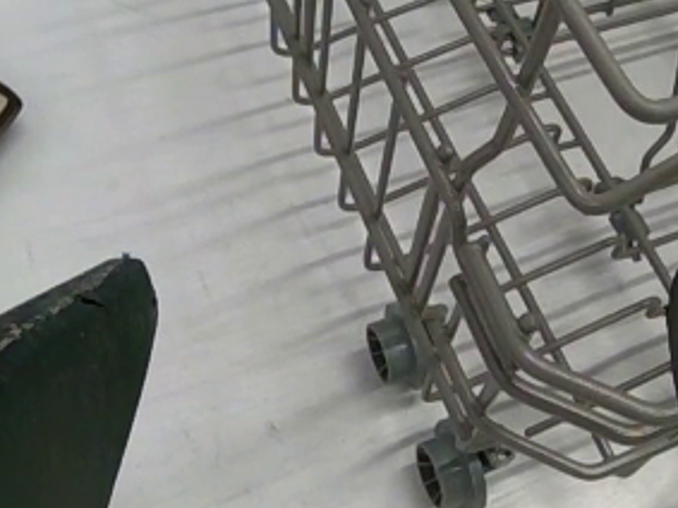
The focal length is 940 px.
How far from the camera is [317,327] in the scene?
0.406m

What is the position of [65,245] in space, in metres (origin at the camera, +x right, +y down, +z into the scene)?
(-0.117, -0.004, 0.421)

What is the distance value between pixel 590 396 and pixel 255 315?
0.197 metres

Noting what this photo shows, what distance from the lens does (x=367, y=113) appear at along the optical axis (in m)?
0.458

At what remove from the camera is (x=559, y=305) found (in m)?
0.408

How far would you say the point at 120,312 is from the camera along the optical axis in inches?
5.67

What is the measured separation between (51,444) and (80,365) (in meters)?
0.012

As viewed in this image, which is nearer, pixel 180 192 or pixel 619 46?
pixel 180 192

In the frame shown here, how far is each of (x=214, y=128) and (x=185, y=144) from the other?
16 mm

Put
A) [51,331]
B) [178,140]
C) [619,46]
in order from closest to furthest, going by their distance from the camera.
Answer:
[51,331] < [178,140] < [619,46]

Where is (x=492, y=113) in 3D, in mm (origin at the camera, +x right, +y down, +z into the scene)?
(75, -69, 453)

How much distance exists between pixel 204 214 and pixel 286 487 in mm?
128

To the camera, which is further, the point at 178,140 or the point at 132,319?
the point at 178,140

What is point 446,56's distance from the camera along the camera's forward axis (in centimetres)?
46.7

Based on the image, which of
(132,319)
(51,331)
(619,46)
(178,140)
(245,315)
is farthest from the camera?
(619,46)

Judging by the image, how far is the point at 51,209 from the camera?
42.9 cm

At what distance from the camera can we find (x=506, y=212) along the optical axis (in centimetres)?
42.0

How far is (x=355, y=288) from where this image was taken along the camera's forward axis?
16.38 inches

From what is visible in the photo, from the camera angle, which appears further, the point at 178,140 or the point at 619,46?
the point at 619,46

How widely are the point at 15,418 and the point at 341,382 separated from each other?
28.8cm

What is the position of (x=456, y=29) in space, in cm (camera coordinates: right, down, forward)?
(6.0, -11.5, 47.4)

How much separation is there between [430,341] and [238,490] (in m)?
0.105

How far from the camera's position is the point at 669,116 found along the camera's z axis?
175 millimetres
